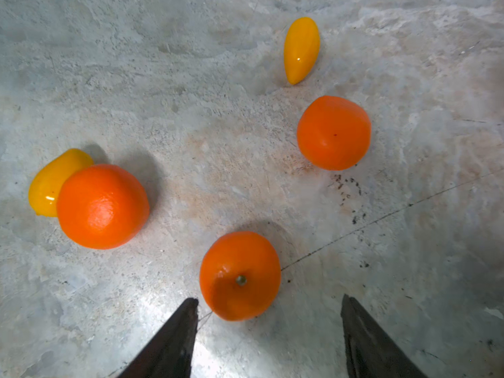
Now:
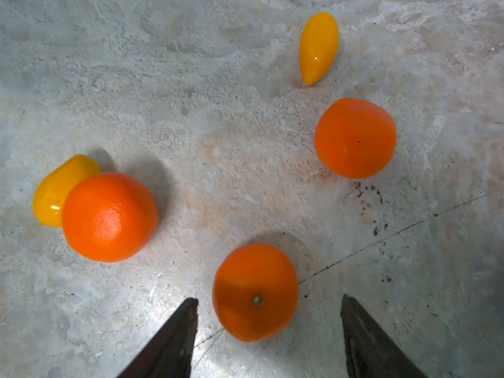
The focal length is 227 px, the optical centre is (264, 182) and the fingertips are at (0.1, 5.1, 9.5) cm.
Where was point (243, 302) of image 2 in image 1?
[228, 283]
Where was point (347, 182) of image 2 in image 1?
[328, 175]
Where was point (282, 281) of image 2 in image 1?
[265, 265]
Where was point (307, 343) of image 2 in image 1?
[290, 326]
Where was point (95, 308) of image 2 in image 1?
[88, 294]
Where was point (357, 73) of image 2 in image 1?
[338, 74]
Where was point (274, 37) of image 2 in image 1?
[261, 39]
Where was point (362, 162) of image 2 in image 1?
[339, 155]
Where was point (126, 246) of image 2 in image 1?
[118, 234]
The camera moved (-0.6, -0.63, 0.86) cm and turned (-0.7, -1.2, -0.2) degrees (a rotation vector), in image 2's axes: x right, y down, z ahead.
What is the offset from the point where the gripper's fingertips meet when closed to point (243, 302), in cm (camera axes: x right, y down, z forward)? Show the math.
In image 1: (228, 283)
Lens distortion: small
Without the rotation = (228, 283) rotated by (0.7, 1.2, 0.2) degrees = (233, 279)
Shift in y = 279 - 302 = -23 px
Pixels from centre = 279 - 182 = 97 px
Depth = (focal length * move down - pixels from centre * move ahead) / shift = (227 * (-0.63) - 97 * 0.86) / (-23) = (-143.01 - 83.42) / (-23) = -226.43 / (-23) = 9.8 cm
Right of the camera ≈ -0.9 cm
Down from the camera ≈ 4.9 cm
From the fingertips = (right, down, depth) - fingertips = (-0.9, 4.9, 9.8) - (0.1, 5.1, 9.5) = (-1.0, -0.2, 0.3) cm
Between the fingers? yes
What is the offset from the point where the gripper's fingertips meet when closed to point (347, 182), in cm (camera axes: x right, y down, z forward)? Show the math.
In image 1: (328, 175)
Lens distortion: small
Without the rotation = (328, 175) rotated by (0.7, 1.2, 0.2) degrees = (333, 172)
Shift in x = 333 - 347 = -14 px
Pixels from centre = 333 - 264 = 69 px
Depth = (focal length * move right - pixels from centre * move ahead) / shift = (227 * (-0.6) - 69 * 0.86) / (-14) = (-136.2 - 59.34) / (-14) = -195.54 / (-14) = 14.0 cm
Right of the camera = (x - centre x) * depth / focal length = (347 - 264) * 14.0 / 227 = 5.1 cm
Down from the camera = (y - centre y) * depth / focal length = (182 - 182) * 14.0 / 227 = 0.0 cm
From the fingertips = (right, down, depth) - fingertips = (5.1, 0.0, 14.0) - (0.1, 5.1, 9.5) = (5.0, -5.1, 4.5) cm
Between the fingers? no
